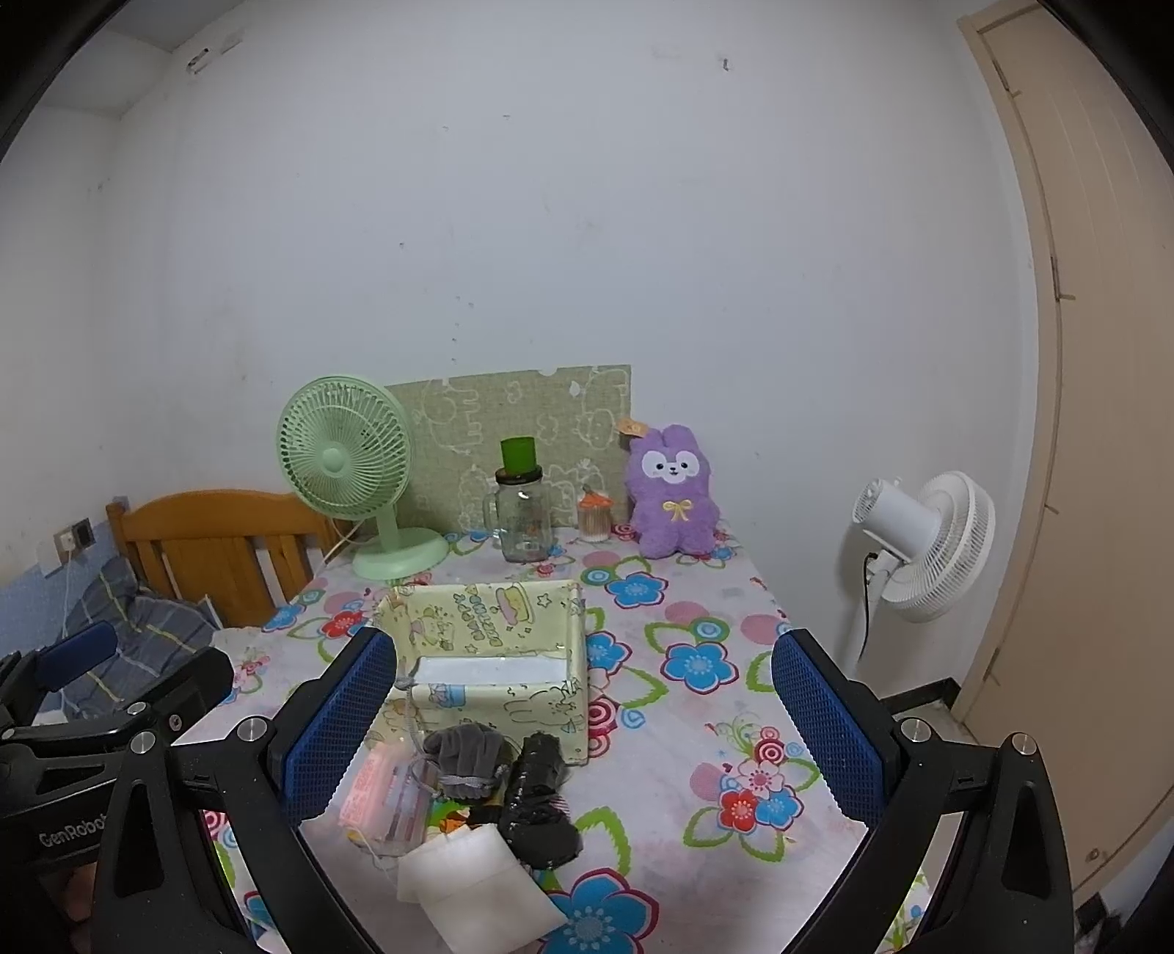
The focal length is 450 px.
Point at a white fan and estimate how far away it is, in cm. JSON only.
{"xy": [935, 538], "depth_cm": 61.3}
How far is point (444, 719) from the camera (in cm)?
31.2
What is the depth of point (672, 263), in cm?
68.1
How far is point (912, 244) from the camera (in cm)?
63.1
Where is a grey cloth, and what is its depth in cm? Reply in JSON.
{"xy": [467, 753], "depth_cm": 27.7}
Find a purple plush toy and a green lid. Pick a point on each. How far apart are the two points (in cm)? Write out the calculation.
Purple plush toy: at (674, 514), depth ≈ 67.2 cm
Green lid: at (519, 455), depth ≈ 66.0 cm
Difference across the image ≈ 24.7 cm
Depth difference = 67.2 - 66.0 = 1.2 cm
Distance = sqrt(difference across the image^2 + depth difference^2) = sqrt(24.7^2 + 1.2^2) = 24.7 cm
